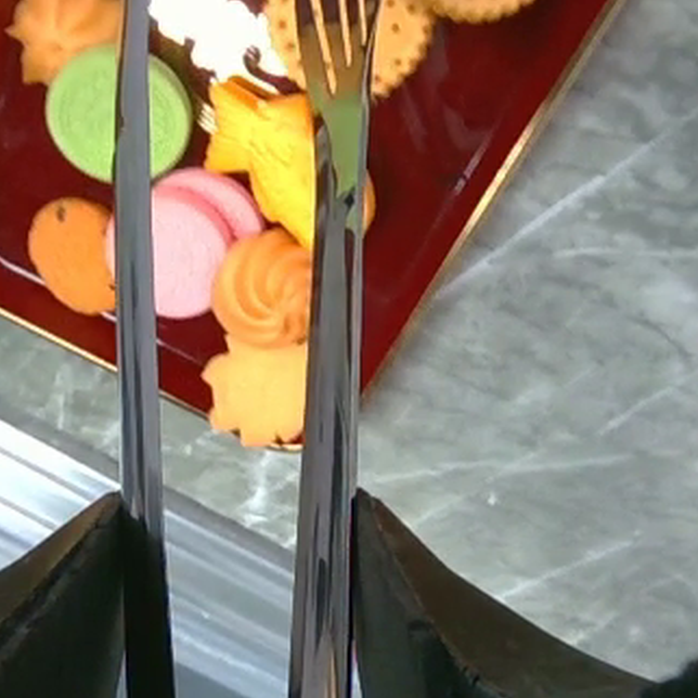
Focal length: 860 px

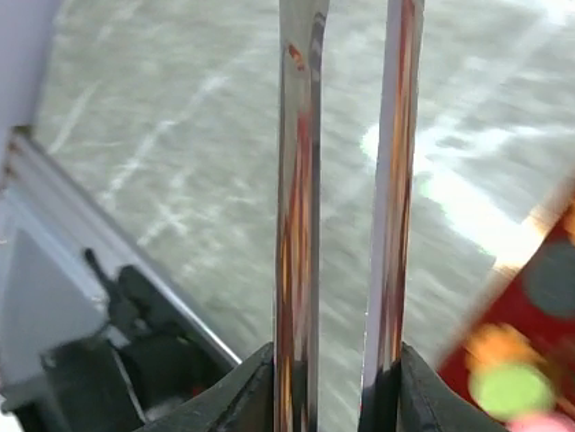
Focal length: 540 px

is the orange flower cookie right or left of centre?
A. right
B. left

A.

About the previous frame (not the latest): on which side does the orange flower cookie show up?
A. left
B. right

A.

